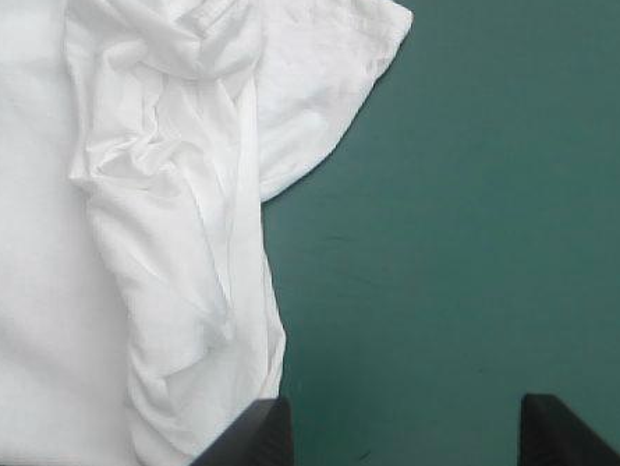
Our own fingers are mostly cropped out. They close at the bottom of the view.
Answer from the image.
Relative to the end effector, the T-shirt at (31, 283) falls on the left.
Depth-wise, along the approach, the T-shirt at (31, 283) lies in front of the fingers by 7 in.
